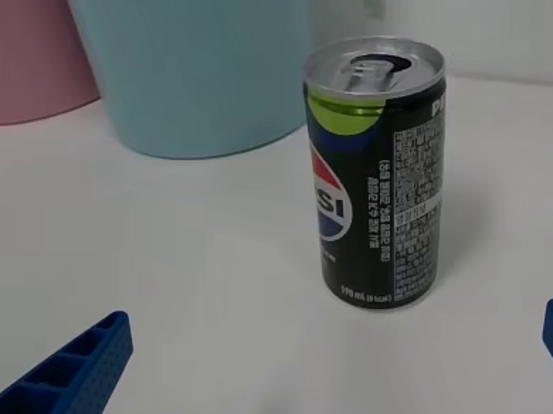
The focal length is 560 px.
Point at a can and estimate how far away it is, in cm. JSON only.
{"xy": [375, 175], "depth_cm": 19.8}
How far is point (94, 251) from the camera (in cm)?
28.1
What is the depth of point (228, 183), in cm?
32.6
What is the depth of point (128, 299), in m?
0.251
